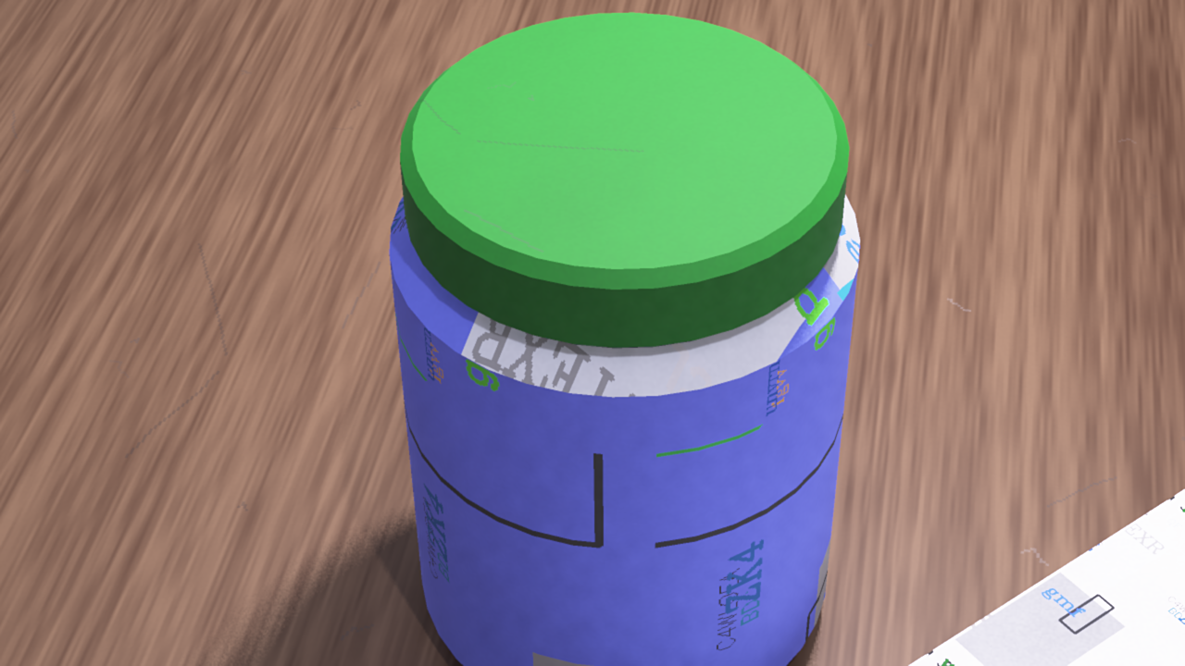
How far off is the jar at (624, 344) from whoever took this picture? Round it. 30 cm.
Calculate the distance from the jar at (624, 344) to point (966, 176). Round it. 20 cm.
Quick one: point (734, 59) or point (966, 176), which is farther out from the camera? Point (966, 176).
